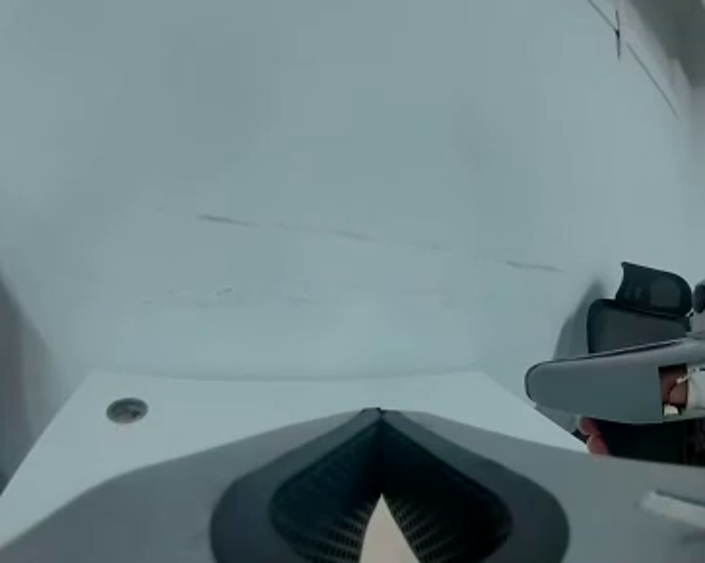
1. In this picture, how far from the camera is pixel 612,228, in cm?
approx. 91.8 centimetres
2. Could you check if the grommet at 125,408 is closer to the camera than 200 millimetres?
no
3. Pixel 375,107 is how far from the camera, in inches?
approx. 21.7 inches
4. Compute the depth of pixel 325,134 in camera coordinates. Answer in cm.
approx. 53.5 centimetres
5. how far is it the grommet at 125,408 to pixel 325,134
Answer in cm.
approx. 60.9 centimetres
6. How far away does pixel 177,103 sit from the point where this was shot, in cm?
approx. 43.9 centimetres
